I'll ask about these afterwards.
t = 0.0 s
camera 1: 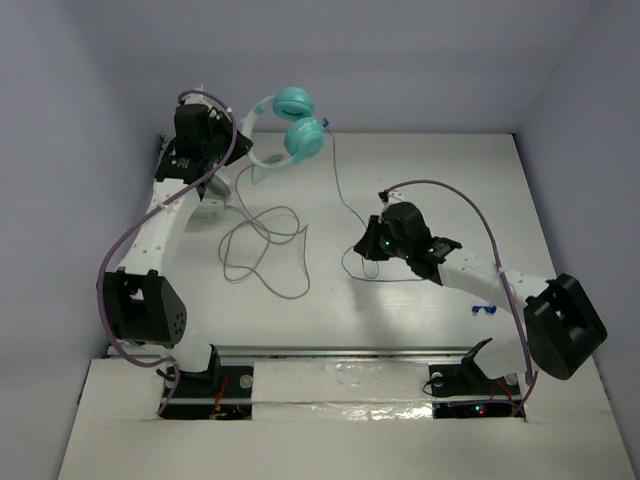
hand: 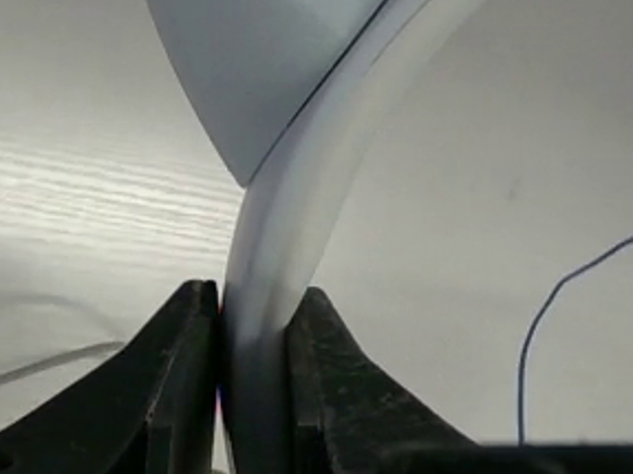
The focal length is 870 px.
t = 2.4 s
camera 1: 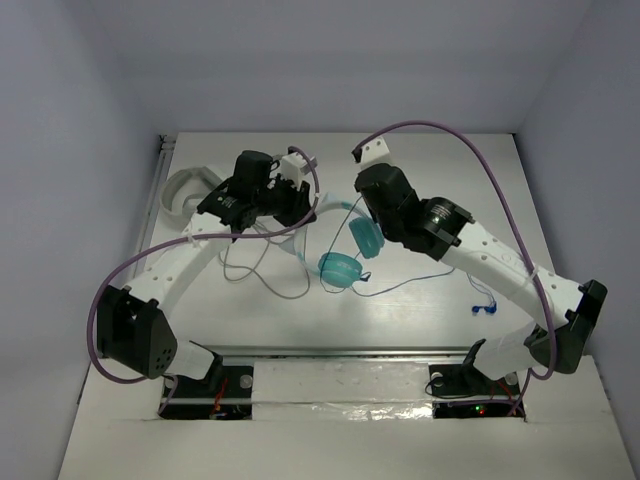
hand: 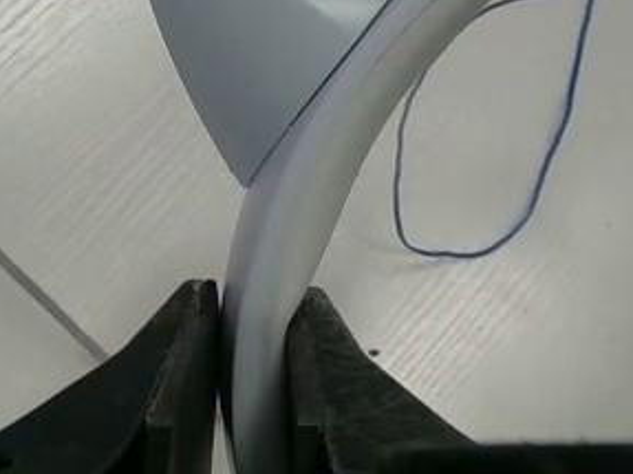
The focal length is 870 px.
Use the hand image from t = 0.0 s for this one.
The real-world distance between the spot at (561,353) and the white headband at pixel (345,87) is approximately 499 millimetres.
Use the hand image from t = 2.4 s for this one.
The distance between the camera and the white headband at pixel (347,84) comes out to 122 millimetres.
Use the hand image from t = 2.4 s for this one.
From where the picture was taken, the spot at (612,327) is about 404 millimetres away.
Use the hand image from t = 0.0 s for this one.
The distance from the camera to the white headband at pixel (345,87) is 122 millimetres.
